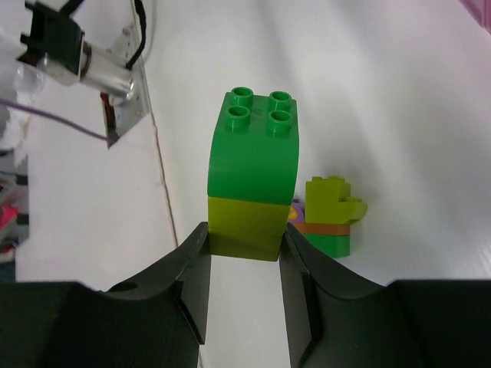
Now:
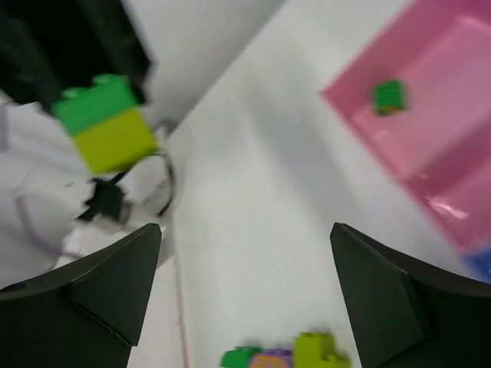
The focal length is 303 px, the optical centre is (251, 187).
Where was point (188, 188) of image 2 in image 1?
[160, 34]
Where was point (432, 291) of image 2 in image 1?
on the gripper
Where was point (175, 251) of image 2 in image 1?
[149, 110]
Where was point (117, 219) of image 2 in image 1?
[75, 68]
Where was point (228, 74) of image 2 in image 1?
out of view
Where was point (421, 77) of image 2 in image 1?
out of view
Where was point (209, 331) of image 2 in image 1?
[197, 190]
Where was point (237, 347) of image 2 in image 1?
hidden
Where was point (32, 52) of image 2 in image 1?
out of view
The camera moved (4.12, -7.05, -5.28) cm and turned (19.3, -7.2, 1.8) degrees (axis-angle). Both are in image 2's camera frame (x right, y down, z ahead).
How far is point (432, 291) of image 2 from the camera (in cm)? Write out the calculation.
In image 1: it moves with the camera, so can't triangulate
Depth by eye ≈ 7.0 cm
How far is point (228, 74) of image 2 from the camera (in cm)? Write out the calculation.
In image 1: out of view, so can't triangulate
Depth by eye ≈ 67.5 cm
